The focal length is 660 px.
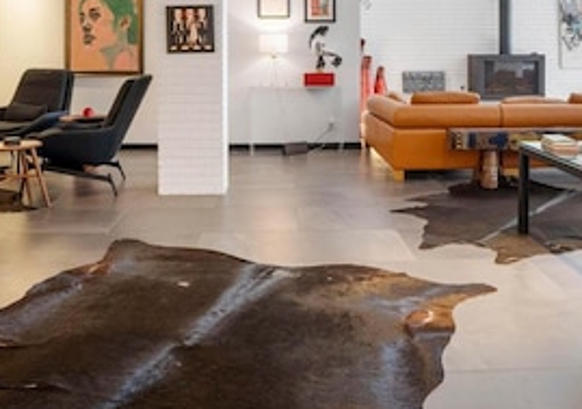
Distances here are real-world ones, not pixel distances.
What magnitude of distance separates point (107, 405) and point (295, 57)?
22.9 feet

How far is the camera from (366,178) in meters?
6.60

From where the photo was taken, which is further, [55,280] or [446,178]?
[446,178]

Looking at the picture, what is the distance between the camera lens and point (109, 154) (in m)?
6.05

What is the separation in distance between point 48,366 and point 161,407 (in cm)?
57

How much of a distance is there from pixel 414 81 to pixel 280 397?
26.3 feet

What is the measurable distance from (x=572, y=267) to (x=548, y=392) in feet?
5.00

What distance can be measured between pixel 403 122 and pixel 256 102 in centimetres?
304

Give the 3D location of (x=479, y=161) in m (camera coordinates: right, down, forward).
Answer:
(1.72, -0.42, 6.10)

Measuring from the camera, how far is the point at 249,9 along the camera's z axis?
8.56m

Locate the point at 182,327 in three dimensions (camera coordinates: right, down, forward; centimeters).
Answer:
(-46, 51, 296)

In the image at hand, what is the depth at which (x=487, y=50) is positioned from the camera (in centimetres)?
982

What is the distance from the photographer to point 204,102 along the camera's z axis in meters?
5.83

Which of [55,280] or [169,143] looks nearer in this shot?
[55,280]

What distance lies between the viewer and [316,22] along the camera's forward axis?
28.4 ft

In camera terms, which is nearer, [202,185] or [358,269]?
[358,269]

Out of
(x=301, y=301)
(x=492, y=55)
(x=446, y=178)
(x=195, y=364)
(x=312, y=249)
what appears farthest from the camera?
(x=492, y=55)

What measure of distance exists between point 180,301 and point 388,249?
1405 millimetres

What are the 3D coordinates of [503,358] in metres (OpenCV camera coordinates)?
(0.81, 0.57, 2.66)

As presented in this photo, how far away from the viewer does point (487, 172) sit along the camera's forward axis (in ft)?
19.7

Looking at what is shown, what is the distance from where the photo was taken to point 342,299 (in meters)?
3.28

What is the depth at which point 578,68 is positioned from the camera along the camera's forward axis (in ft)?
33.1

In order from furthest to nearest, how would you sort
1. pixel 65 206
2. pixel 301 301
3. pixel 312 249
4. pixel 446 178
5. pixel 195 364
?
pixel 446 178, pixel 65 206, pixel 312 249, pixel 301 301, pixel 195 364
